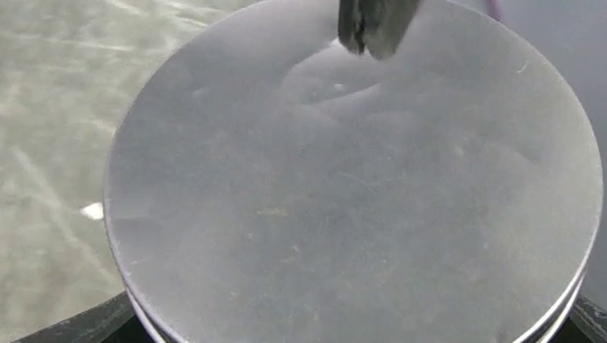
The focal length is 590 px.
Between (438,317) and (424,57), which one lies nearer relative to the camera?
(438,317)

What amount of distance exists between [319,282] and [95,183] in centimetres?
24.8

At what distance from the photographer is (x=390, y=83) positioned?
0.336 feet

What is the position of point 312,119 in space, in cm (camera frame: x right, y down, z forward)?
(0.2, -0.9, 10.0)

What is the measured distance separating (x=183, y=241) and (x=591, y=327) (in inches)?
2.71

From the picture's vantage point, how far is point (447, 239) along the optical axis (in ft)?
0.281

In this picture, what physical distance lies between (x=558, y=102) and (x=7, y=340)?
24.3cm

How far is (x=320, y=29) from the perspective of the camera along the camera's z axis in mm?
111

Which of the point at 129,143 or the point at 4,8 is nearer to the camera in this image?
the point at 129,143

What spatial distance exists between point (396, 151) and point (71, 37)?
32.2 cm

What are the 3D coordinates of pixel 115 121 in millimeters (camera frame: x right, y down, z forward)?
(-99, -26, 336)

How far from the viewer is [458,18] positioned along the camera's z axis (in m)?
0.109

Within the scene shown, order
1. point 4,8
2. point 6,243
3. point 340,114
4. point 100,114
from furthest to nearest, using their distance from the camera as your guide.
point 4,8
point 100,114
point 6,243
point 340,114

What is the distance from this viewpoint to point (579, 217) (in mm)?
85

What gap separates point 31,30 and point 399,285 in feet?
1.136

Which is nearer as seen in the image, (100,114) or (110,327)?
(110,327)

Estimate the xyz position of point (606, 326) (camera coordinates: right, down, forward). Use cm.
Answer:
(5.2, 2.6, 9.2)

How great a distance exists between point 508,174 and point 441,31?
0.106 feet

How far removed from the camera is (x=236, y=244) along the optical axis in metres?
0.089

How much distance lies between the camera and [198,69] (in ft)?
0.358

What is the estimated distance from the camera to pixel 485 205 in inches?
3.46

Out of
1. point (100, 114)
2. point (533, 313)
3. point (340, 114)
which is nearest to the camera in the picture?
point (533, 313)

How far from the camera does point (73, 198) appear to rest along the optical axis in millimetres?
302
